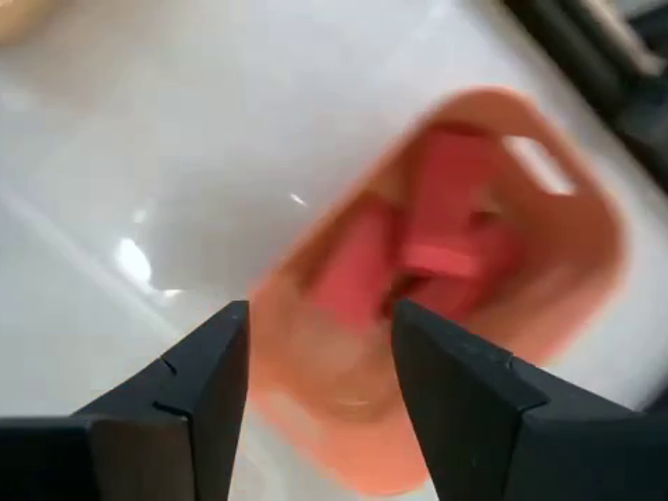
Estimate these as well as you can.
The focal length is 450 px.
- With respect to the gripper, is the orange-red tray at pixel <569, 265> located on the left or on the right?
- right
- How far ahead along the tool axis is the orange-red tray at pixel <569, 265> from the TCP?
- 8.7 cm
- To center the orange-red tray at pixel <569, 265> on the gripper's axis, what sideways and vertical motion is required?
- right by 11.3 cm, then down by 2.1 cm
